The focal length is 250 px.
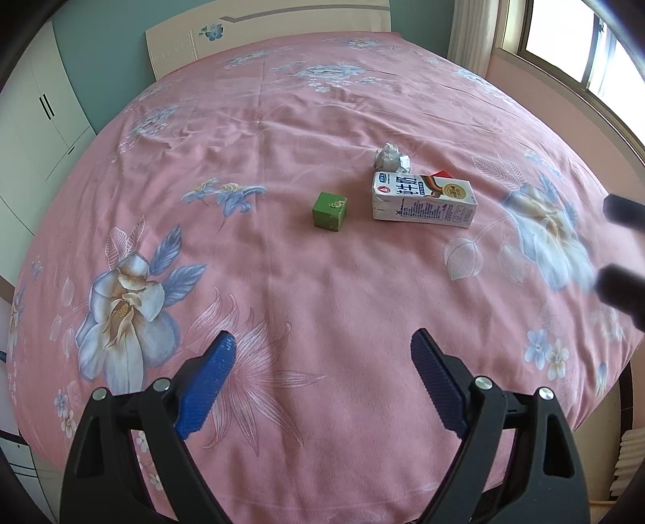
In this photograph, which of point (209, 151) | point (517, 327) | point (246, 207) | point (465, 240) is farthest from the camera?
point (209, 151)

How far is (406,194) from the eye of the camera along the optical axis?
25.1cm

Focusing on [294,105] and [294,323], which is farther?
[294,105]

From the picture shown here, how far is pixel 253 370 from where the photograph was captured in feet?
0.648

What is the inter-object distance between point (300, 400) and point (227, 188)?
0.931ft

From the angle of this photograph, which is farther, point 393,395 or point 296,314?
point 296,314

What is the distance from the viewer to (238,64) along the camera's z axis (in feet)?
2.670

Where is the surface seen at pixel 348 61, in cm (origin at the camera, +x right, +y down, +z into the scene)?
(8.5, -75.3, 66.4)

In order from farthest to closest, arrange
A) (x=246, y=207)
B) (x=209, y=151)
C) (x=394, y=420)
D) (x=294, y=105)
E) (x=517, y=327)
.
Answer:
(x=294, y=105), (x=209, y=151), (x=246, y=207), (x=517, y=327), (x=394, y=420)

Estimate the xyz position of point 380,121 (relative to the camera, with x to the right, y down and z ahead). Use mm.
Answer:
(100, -263, 382)

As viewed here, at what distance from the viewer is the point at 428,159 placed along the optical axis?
330 millimetres

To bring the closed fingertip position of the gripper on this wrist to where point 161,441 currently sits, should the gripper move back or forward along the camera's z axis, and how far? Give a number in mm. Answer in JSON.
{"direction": "back", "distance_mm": 87}

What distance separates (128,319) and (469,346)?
1.216ft

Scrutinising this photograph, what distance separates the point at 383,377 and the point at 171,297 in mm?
232

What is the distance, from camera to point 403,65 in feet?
2.103

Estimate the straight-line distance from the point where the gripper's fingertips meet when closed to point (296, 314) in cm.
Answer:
9.7

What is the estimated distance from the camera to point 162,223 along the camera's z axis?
0.296m

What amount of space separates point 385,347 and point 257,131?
0.420 meters

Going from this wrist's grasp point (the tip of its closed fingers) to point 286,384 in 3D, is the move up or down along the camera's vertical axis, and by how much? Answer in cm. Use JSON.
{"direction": "down", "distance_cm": 6.4}

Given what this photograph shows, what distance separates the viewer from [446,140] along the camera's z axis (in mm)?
356

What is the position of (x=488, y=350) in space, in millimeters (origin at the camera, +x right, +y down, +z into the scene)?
(155, 78, 187)

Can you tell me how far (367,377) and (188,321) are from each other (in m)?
0.181

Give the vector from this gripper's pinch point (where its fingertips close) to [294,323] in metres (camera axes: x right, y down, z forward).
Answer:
(-0.028, 0.016, 0.089)

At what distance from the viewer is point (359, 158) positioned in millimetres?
334

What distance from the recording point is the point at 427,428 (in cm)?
16.2

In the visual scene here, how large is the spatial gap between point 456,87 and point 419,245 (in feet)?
2.191

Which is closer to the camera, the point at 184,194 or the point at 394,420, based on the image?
the point at 394,420
